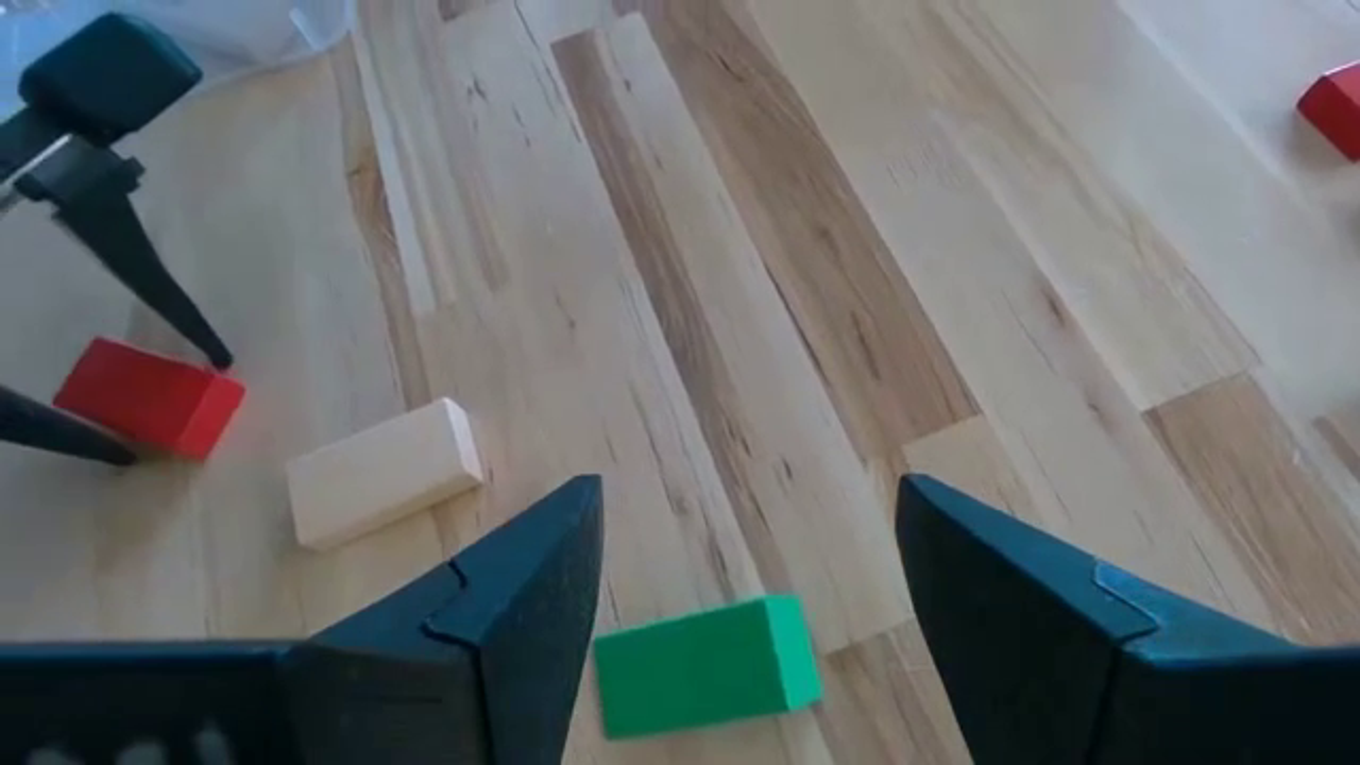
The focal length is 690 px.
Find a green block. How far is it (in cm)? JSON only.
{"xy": [706, 668], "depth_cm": 19.4}
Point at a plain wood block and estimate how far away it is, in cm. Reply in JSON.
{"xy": [375, 477], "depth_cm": 23.0}
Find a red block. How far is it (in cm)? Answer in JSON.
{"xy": [158, 400], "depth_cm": 25.0}
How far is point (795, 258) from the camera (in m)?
0.257
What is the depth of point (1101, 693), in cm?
6.1
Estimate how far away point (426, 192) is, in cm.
29.2
